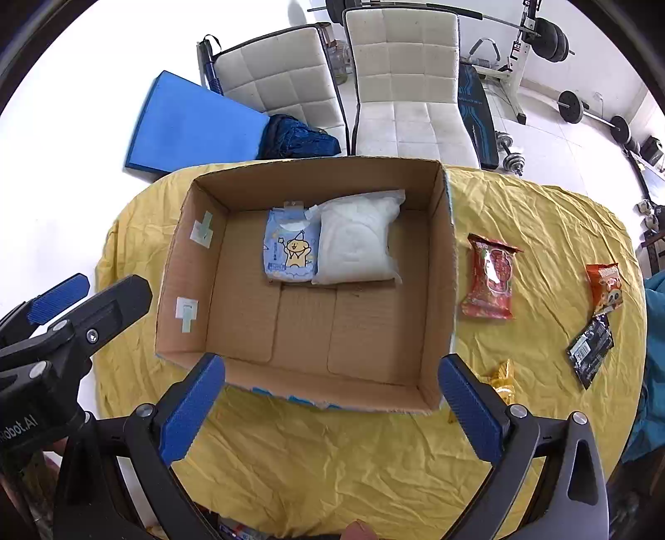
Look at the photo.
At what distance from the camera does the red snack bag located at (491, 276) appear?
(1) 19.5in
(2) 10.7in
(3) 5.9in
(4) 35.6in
(2)
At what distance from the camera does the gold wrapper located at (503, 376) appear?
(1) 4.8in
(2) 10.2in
(2)
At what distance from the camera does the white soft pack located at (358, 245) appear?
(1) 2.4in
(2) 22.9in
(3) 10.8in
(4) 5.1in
(3)
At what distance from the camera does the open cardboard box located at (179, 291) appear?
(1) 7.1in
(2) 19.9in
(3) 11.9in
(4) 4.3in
(3)
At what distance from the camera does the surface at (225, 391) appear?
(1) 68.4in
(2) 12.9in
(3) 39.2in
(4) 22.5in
(2)
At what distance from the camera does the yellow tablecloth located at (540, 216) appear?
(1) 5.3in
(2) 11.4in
(2)
